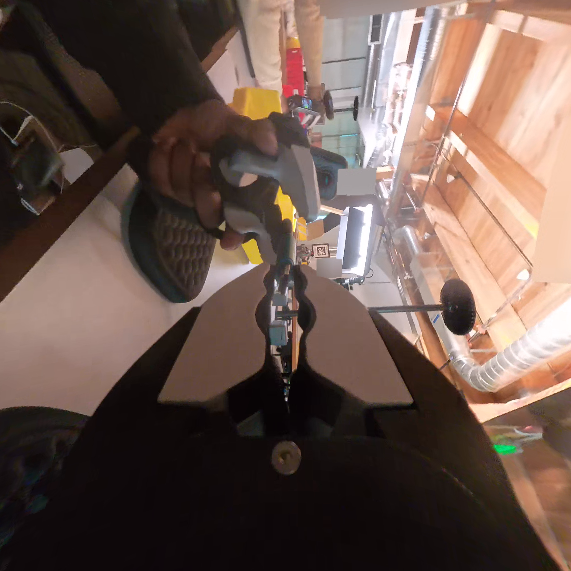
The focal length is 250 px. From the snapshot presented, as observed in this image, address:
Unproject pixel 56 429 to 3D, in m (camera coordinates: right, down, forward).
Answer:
(-0.118, 0.074, 0.132)

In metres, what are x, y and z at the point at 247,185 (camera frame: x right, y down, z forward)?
(-0.030, -0.080, 0.200)

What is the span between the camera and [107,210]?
0.19 meters

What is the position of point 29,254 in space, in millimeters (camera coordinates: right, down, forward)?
(-145, -18, 143)

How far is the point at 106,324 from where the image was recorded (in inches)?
7.38

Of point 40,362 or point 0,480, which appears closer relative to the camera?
point 0,480

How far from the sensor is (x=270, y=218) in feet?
0.63

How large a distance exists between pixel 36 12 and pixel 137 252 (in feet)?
0.62

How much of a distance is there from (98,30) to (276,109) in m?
0.35

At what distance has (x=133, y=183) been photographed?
22.0 cm

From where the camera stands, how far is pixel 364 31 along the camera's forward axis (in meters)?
4.73

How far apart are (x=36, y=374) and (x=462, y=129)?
203.80 inches

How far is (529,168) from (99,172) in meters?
4.24

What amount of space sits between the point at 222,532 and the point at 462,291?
208.7 centimetres

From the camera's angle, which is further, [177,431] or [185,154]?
[185,154]

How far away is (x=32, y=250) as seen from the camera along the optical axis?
0.14 m

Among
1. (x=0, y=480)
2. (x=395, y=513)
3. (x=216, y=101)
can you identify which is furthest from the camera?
(x=216, y=101)

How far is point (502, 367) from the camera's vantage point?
2438mm

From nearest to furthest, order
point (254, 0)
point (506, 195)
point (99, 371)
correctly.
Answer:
point (99, 371) → point (254, 0) → point (506, 195)

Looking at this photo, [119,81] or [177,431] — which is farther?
[119,81]

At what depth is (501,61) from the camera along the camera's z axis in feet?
10.67

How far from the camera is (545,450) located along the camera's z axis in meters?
2.94

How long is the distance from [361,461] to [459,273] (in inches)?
179.34
